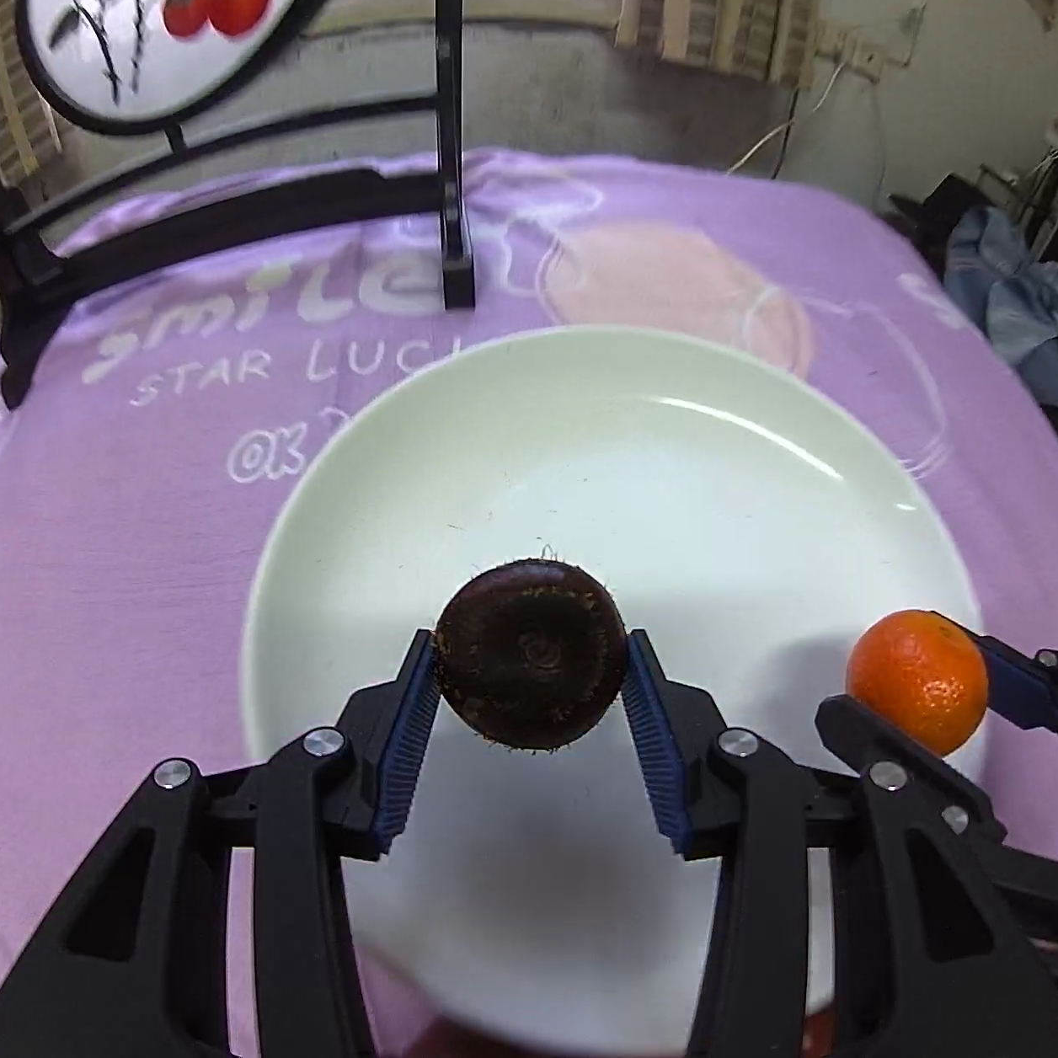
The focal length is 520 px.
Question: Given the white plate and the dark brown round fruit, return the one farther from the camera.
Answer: the white plate

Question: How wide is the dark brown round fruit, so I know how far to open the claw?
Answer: about 4.3 centimeters

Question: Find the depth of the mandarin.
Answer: about 9.5 centimeters

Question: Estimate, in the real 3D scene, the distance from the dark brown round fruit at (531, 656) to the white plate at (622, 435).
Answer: about 12.3 centimeters

